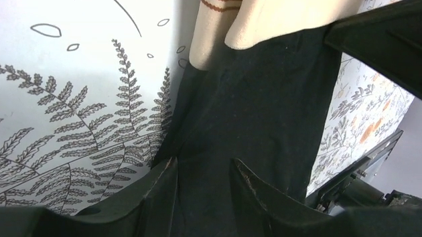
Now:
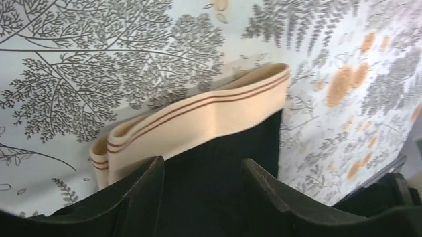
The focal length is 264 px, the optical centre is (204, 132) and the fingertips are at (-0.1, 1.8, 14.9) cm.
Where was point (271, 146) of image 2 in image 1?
[331, 73]
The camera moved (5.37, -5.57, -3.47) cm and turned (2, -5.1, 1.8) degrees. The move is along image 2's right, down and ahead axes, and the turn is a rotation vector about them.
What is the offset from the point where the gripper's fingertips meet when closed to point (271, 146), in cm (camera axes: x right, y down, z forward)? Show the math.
Same point in image 1: (331, 73)
Lens distortion: small
Without the rotation = (331, 73) rotated by (-2, 5.1, -1.8) degrees = (358, 76)
Parallax in x = 358 − 271 = 87 px
Pixels from centre = 358 − 204 = 154 px
Depth = (focal length × move right − pixels from centre × move ahead) ÷ parallax = (264 × 5.37 − 154 × (-3.47)) ÷ 87 = (1417.68 − (-534.38)) ÷ 87 = 1952.06 ÷ 87 = 22.4 cm
Right of the camera = (x − centre x) × depth ÷ focal length = (271 − 204) × 22.4 ÷ 264 = 5.7 cm
Down from the camera = (y − centre y) × depth ÷ focal length = (146 − 132) × 22.4 ÷ 264 = 1.2 cm
From the fingertips = (right, down, depth) − fingertips = (5.7, 1.2, 22.4) − (-0.1, 1.8, 14.9) = (5.8, -0.6, 7.5) cm
Would the fingertips close on that exact spot? no
